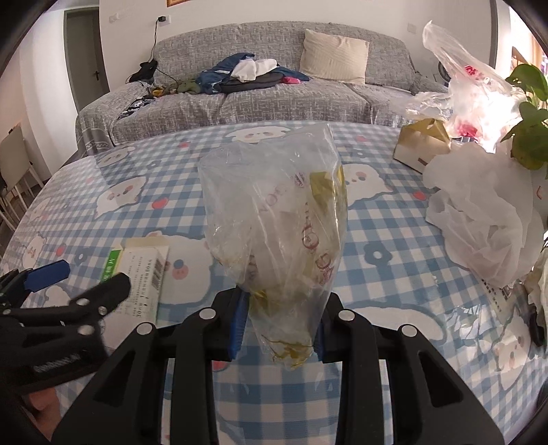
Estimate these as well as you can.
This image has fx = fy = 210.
* **extra depth of point (x=190, y=66) over point (x=253, y=270):** 95.3 centimetres
* **measured depth of point (x=432, y=290):** 15.2 centimetres
* **camera-nearest of point (x=116, y=225) and point (x=263, y=206):** point (x=263, y=206)
